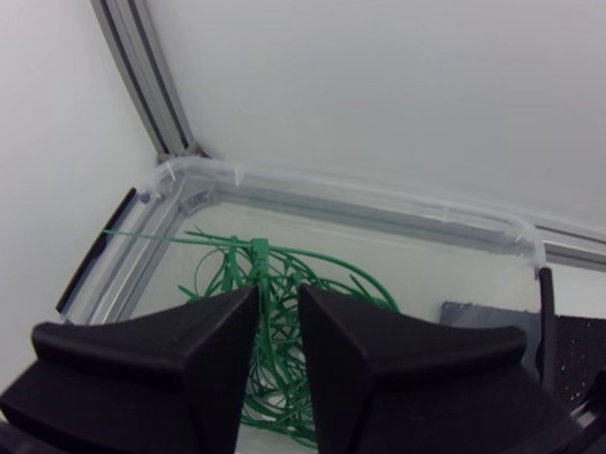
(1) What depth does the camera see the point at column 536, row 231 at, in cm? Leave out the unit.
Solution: 31.8
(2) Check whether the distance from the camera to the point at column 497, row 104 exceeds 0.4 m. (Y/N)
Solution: N
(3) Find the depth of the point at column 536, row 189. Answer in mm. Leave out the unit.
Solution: 305
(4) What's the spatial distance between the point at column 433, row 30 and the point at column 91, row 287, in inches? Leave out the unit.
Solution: 18.0
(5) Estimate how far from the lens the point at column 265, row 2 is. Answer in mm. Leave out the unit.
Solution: 230
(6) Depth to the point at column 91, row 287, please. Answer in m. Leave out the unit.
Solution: 0.303
